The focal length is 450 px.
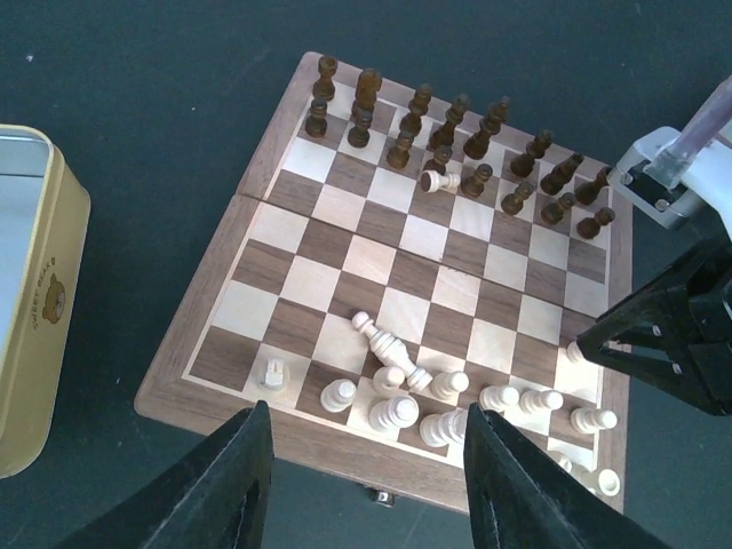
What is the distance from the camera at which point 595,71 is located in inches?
17.77

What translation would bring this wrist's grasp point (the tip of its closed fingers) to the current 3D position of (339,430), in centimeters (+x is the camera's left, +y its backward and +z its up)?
(1.7, -15.5, -5.3)

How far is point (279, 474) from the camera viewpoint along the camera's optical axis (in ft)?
0.846

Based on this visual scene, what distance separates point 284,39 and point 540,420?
14.14 inches

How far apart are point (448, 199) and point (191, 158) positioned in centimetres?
18.8

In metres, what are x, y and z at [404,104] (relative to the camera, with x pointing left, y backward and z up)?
(-0.028, -0.350, 0.135)

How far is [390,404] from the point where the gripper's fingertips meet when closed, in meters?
0.132

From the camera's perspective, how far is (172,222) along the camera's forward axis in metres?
0.301

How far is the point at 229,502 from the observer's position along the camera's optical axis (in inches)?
2.74

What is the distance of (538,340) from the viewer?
0.971 ft

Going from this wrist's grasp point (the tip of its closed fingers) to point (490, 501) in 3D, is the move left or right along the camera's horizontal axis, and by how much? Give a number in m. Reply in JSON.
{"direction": "right", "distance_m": 0.021}

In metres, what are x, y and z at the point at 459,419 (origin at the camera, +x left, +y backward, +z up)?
(-0.046, -0.226, -0.072)

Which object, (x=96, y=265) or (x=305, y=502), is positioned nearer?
(x=305, y=502)

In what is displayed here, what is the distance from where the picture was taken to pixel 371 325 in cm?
26.8

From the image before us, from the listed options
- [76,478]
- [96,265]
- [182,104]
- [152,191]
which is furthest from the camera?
[182,104]

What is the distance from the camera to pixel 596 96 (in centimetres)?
43.7

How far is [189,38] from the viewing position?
1.188ft

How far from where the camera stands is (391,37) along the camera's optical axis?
40.9cm

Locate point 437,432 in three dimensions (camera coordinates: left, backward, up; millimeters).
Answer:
(-38, -243, -84)

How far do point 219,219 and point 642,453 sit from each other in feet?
1.099

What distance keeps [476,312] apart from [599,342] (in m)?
0.074

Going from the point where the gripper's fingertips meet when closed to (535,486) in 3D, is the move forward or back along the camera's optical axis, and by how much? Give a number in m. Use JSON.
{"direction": "back", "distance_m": 0.036}

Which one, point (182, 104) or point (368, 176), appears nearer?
point (368, 176)

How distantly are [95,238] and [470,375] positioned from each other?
25.5 centimetres

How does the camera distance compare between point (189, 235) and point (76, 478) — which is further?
point (189, 235)

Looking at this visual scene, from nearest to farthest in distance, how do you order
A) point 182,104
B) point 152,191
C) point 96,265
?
point 96,265
point 152,191
point 182,104

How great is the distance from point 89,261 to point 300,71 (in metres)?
0.202
